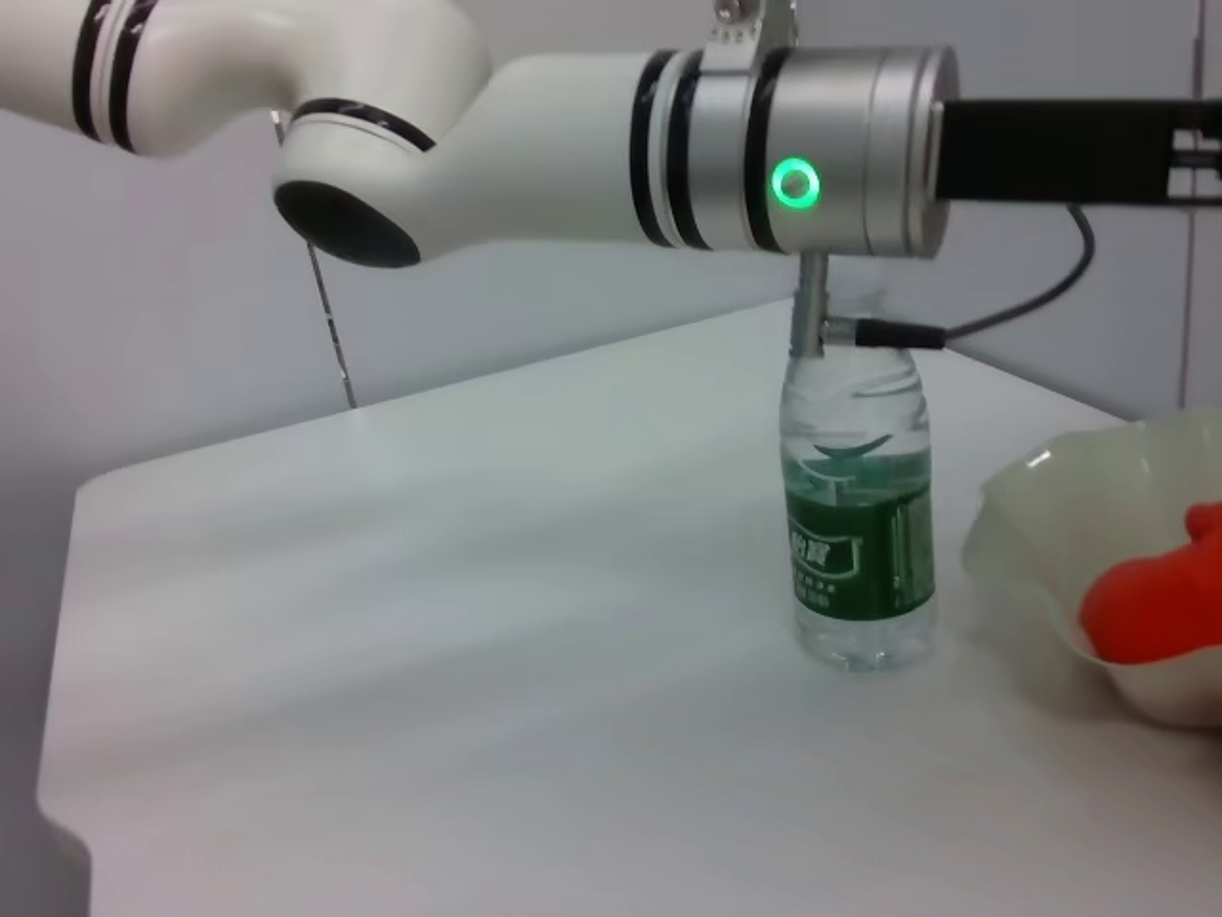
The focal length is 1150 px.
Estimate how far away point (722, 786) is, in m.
0.437
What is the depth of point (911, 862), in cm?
39.1
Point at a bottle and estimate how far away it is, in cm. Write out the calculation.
Pixel: (854, 411)
Endpoints: (783, 473), (930, 468)
Apparent size = √((930 - 783)² + (473 - 468)²) = 147 px
Physical size ≈ 5.8 cm
Depth = focal length × physical size / apparent size = 1150 × 5.8 / 147 = 45.4 cm
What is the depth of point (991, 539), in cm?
48.7
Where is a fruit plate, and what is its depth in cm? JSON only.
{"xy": [1096, 501], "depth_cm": 52.8}
